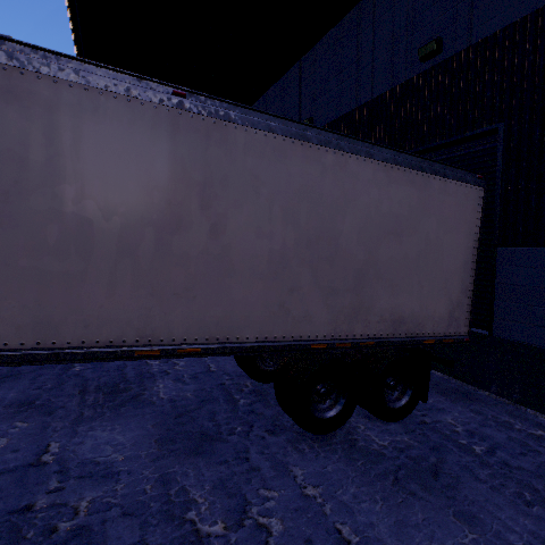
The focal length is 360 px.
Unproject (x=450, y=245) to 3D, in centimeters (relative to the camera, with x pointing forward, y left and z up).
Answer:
(559, -285, 43)

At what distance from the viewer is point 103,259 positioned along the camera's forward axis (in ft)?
12.2

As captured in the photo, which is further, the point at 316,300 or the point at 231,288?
the point at 316,300

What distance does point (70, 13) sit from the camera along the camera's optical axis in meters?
5.86

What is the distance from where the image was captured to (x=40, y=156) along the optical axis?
3470 millimetres

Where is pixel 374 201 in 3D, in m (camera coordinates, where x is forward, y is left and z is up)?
(4.94, -1.42, 0.99)

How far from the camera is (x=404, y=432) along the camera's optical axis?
16.9 ft

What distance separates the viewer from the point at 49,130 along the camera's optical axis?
3.48m

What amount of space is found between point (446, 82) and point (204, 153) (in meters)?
5.26

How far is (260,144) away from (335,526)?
13.2 feet

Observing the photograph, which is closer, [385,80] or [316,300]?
[316,300]

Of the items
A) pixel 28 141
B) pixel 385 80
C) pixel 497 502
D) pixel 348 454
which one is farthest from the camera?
pixel 385 80

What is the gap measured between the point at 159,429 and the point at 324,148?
4.31 metres

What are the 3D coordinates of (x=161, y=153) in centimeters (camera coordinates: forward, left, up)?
(386, 112, 122)

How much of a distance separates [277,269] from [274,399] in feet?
9.12

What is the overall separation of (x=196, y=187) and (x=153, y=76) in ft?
22.3

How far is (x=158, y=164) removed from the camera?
385cm

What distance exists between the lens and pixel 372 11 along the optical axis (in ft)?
27.7

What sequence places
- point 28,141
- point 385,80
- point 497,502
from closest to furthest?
point 28,141
point 497,502
point 385,80

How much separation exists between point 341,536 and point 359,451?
58.9 inches

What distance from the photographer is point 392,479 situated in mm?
4021

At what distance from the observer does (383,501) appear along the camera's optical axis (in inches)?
144
